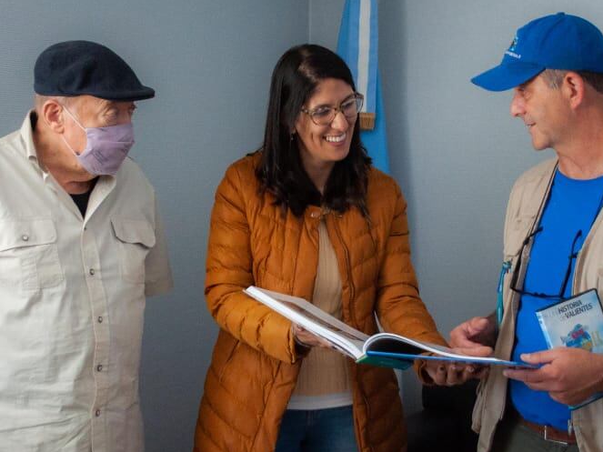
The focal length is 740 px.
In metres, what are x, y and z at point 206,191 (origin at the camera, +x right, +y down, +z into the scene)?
(-0.34, -0.12, 2.63)

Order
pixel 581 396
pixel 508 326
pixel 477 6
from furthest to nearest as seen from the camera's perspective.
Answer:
pixel 477 6
pixel 508 326
pixel 581 396

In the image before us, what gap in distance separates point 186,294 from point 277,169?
3.12 feet

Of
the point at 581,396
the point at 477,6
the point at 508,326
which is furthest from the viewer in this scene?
the point at 477,6

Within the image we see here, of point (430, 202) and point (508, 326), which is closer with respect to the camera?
point (508, 326)

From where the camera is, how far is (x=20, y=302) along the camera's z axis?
148 cm

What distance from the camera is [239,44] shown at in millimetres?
2729

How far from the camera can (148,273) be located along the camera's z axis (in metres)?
1.85

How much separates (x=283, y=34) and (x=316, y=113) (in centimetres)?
134

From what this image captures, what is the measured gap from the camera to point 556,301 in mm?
1489

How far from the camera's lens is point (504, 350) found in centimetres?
159

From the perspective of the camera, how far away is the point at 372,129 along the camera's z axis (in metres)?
2.77

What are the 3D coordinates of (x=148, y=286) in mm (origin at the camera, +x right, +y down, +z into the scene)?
(-390, 153, 1877)

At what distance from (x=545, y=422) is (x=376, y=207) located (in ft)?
2.04

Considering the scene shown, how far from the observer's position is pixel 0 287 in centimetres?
148

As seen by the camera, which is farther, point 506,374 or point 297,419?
point 297,419

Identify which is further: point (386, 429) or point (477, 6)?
point (477, 6)

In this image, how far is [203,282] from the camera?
263 cm

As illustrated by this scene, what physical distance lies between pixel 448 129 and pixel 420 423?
107 cm

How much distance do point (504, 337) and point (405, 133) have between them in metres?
1.43

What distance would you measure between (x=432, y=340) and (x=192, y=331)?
1.15 metres

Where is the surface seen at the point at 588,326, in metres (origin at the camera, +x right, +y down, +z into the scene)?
(0.53, 0.18, 1.37)

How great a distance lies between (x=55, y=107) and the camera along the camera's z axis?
5.12 ft
